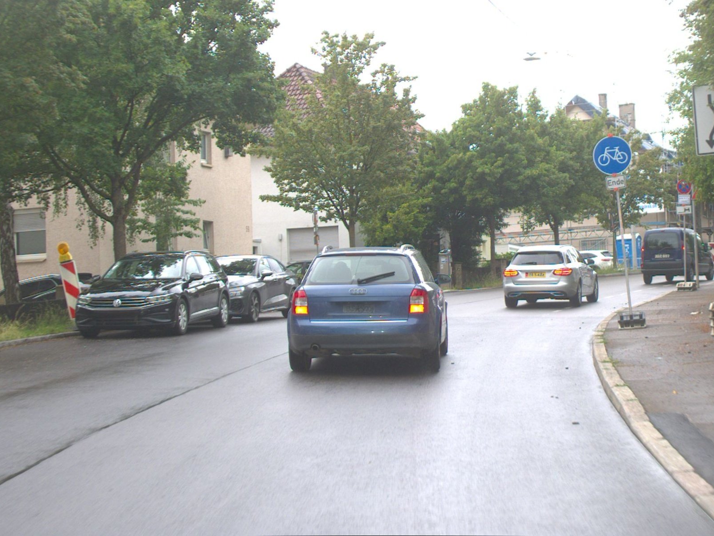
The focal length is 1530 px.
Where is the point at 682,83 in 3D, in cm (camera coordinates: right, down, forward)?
(453, -256, 2124)

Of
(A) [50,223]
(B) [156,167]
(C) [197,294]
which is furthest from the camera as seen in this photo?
(A) [50,223]

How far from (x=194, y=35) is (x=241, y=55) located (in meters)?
2.75

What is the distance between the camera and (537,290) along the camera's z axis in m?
35.1

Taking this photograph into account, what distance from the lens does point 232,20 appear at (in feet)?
104

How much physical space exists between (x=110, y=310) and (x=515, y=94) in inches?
1383

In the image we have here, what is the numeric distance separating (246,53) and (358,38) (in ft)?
54.3

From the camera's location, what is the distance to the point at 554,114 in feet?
214

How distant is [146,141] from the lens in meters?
33.0

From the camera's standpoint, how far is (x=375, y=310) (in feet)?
53.5

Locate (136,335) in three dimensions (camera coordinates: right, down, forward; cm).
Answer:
(-370, 113, 2578)

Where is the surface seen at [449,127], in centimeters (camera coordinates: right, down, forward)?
(355, -535, 5881)

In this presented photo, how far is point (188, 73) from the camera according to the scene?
29.8 meters

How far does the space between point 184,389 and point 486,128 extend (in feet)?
143

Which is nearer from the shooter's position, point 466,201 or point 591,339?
point 591,339

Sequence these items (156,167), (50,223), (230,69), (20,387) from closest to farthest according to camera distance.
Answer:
1. (20,387)
2. (230,69)
3. (156,167)
4. (50,223)

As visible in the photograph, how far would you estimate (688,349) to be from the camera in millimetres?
18520

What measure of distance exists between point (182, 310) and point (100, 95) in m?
6.52

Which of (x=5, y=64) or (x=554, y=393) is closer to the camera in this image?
(x=554, y=393)

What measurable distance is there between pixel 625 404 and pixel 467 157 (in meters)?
44.8

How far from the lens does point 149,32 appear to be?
30167mm

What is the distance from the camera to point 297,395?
1502cm
